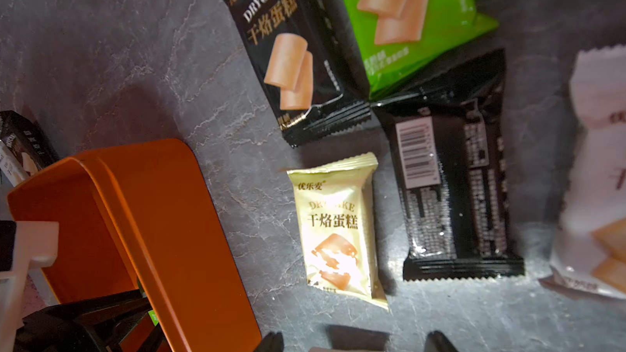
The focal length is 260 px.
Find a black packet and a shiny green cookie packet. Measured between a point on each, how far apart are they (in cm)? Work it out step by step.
Black packet: at (273, 2), depth ≈ 11.7 cm
Shiny green cookie packet: at (403, 41), depth ≈ 10.2 cm
Gap in the image plane ≈ 6.0 cm
Depth gap = 11.7 − 10.2 = 1.5 cm
Total distance = √(gap in the image plane² + depth gap²) = √(6.0² + 1.5²) = 6.2 cm
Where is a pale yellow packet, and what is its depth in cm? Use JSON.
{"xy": [333, 188], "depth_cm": 13.5}
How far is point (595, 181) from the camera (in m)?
0.089
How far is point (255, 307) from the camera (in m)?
0.220
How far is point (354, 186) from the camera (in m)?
0.129
